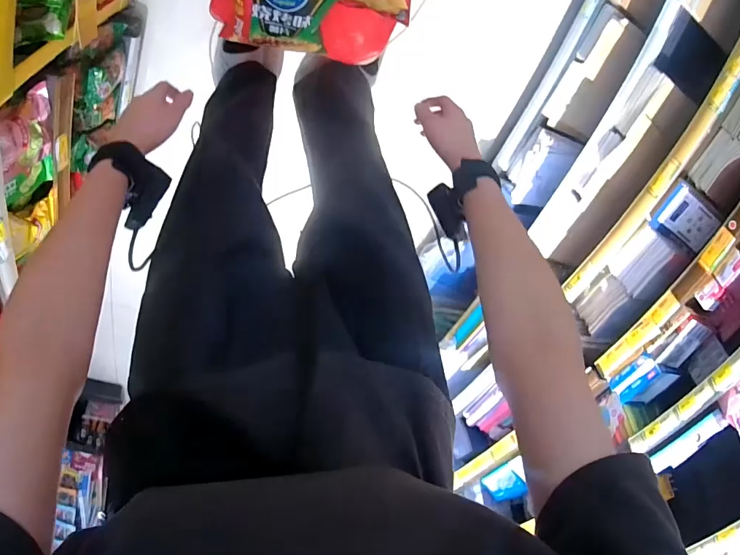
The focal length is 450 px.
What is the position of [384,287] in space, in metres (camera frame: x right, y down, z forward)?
(0.017, 0.011, 0.532)

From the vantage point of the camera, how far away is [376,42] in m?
0.635

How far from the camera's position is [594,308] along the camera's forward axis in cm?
98.5

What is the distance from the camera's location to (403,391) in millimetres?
440

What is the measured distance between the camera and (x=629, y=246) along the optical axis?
2.929ft

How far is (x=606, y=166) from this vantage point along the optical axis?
95.6cm

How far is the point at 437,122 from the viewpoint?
53.6cm

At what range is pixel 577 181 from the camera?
1.020 meters

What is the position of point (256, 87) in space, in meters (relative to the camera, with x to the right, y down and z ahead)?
(-0.249, -0.428, 0.920)

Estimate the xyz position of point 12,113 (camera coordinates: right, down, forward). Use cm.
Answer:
(-60.1, -27.8, 54.1)

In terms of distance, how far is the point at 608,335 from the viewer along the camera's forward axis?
985 millimetres

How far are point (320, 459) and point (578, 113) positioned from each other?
1.104 meters

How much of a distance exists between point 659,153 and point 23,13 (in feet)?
4.571

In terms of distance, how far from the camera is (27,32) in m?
0.503

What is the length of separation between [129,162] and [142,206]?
52 mm
